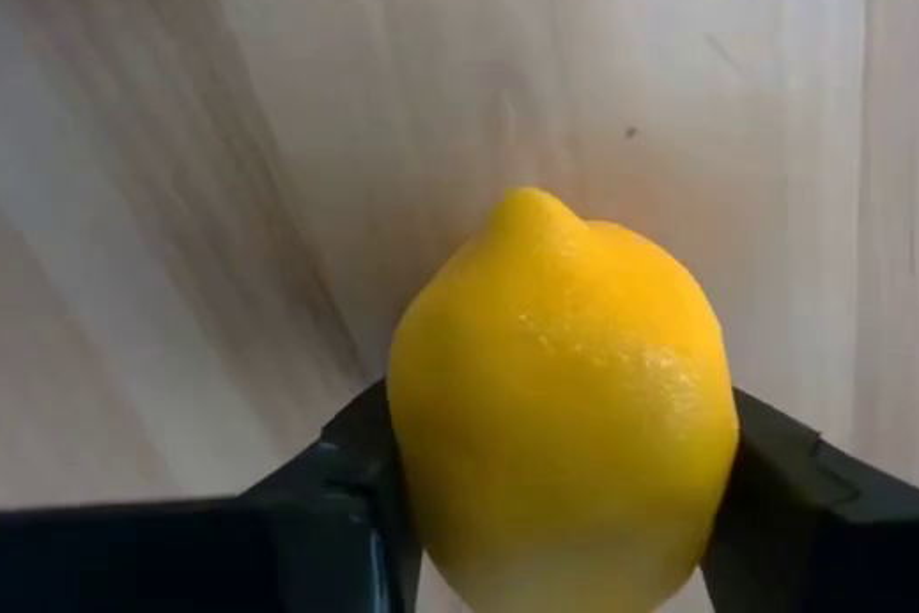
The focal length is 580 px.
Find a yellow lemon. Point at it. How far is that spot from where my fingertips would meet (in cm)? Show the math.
Where the fingertips would meet: at (560, 391), depth ≈ 10.9 cm
Yellow lemon: at (562, 392), depth ≈ 6.6 cm
Forward = object depth - fingertip depth = 6.6 - 10.9 = -4.3 cm
Right of the fingertips ≈ -0.4 cm
Down from the fingertips ≈ -0.7 cm
Distance = sqrt(forward^2 + right^2 + down^2) = sqrt((-4.3)^2 + (-0.4)^2 + (-0.7)^2) = 4.4 cm
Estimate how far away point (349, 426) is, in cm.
7.7
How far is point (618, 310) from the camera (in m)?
0.07
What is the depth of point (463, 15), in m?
0.08
